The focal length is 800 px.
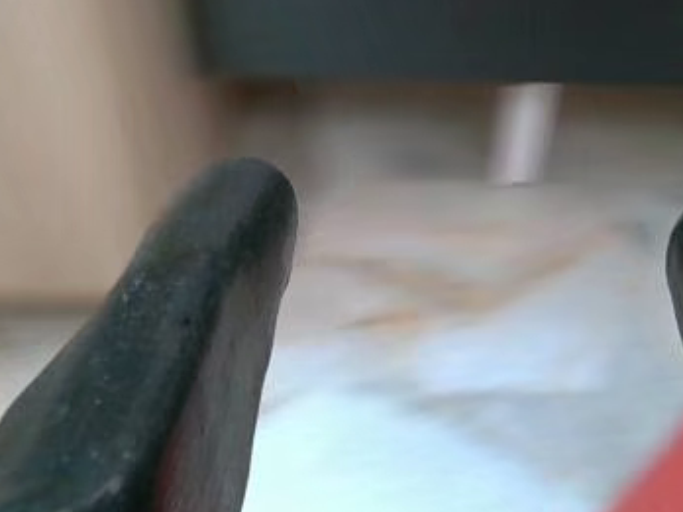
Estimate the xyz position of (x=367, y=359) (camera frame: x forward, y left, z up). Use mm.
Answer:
(838, -28, -106)

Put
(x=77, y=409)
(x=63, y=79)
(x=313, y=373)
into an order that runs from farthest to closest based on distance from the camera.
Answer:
(x=313, y=373) → (x=63, y=79) → (x=77, y=409)

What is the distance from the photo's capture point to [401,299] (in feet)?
2.924

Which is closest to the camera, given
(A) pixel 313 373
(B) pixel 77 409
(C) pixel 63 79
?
(B) pixel 77 409

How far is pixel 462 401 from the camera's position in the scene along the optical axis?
31.71 inches

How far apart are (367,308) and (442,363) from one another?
0.104 metres

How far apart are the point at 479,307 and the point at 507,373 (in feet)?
0.292

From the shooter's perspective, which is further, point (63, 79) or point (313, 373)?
point (313, 373)

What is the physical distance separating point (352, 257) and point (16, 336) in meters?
0.357

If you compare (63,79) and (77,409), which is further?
(63,79)

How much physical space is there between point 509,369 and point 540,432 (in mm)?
75

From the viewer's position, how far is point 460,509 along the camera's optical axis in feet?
2.396

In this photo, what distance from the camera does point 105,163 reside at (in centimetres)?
65.8

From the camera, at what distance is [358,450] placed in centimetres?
77.0

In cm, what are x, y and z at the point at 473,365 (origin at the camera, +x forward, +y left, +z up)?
(83.4, -13.7, -11.3)

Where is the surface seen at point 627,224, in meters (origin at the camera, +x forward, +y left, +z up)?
(0.990, -0.362, 0.039)

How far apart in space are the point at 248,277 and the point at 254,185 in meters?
0.017

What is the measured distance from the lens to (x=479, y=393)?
32.00 inches

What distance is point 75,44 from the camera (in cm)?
57.6

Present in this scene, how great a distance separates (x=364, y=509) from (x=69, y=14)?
473 mm

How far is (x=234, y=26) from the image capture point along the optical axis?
78.6 centimetres

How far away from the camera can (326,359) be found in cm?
83.7
